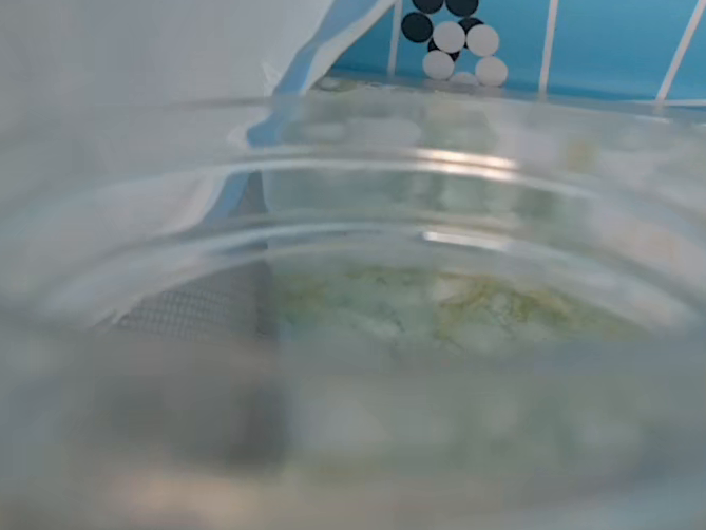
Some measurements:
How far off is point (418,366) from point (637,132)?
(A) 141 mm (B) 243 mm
(B)
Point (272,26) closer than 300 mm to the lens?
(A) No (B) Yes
(B)
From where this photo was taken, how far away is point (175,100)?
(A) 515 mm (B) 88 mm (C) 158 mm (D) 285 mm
(C)
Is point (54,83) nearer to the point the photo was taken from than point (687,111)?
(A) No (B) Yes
(B)
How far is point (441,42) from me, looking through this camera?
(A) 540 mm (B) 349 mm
(A)
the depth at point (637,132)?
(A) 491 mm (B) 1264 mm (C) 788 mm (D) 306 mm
(A)
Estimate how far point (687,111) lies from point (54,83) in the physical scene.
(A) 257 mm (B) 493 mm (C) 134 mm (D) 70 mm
(B)
